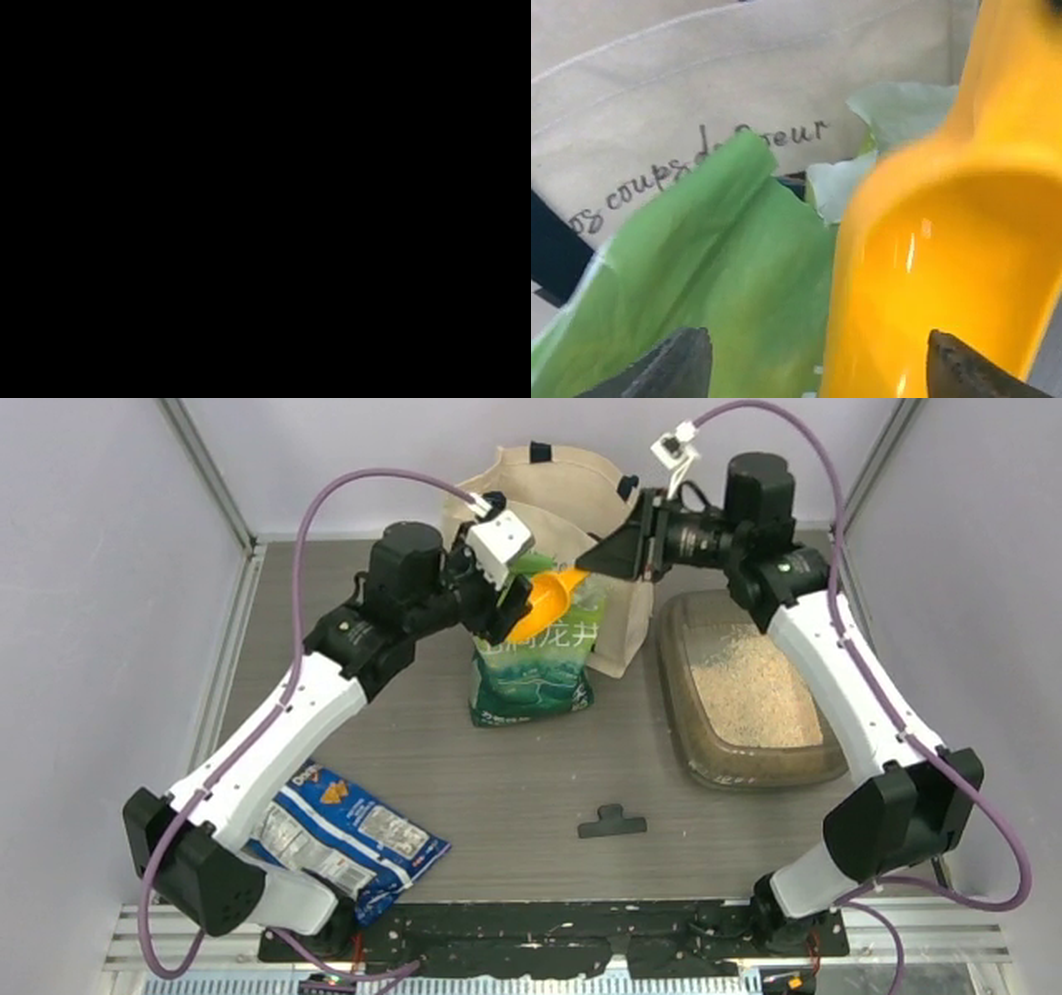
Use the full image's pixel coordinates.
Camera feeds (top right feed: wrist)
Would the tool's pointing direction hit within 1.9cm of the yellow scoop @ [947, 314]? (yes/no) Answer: No
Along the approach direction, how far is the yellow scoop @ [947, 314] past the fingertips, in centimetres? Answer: 0.7cm.
